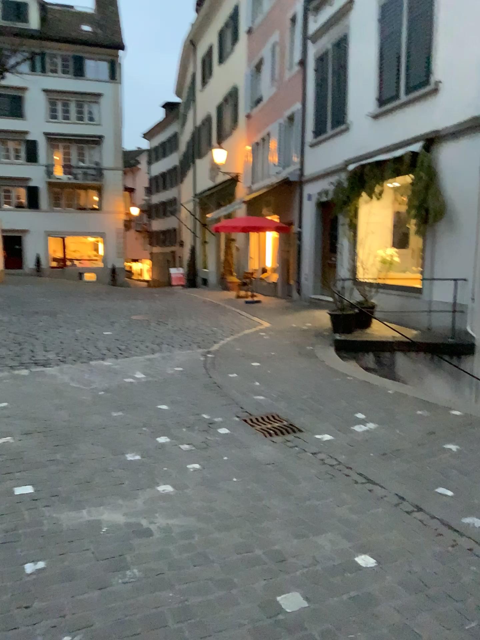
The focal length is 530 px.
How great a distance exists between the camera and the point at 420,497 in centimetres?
306

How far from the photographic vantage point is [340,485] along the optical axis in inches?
127

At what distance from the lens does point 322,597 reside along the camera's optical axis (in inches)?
84.3

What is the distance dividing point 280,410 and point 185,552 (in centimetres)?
236

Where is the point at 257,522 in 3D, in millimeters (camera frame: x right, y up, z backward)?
(96, -1083, -2736)

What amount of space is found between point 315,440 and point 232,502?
121 cm

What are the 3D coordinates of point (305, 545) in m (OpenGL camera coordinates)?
(0.32, -1.11, -2.53)

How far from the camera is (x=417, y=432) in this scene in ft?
13.3

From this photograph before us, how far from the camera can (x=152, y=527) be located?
8.68ft

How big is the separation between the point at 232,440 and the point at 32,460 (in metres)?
1.41

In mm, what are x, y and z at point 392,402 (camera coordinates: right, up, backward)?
(1383, -806, -4766)

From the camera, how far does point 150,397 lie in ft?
16.3

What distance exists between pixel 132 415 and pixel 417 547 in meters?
2.63

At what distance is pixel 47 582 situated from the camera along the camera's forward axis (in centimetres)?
219

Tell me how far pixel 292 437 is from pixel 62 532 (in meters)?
1.95

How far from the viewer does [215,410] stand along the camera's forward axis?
4688 mm

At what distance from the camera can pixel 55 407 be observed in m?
4.53
